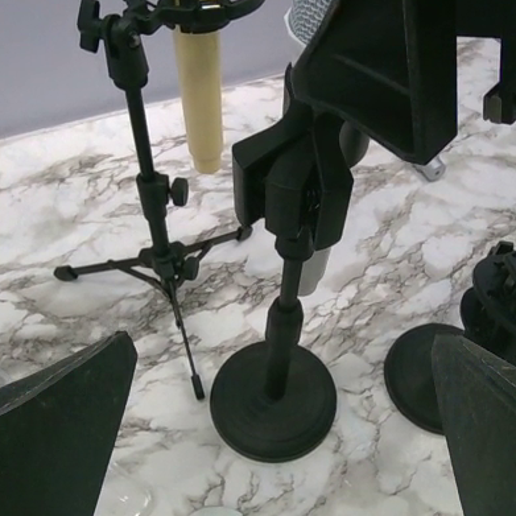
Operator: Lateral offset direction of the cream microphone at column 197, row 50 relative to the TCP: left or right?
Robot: left
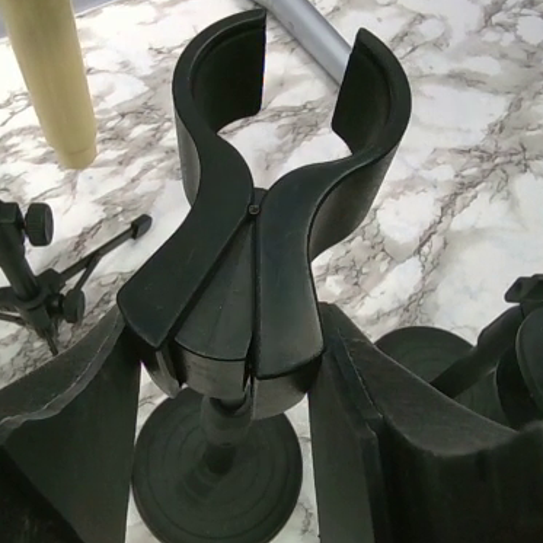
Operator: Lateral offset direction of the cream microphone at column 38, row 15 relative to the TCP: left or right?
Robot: left
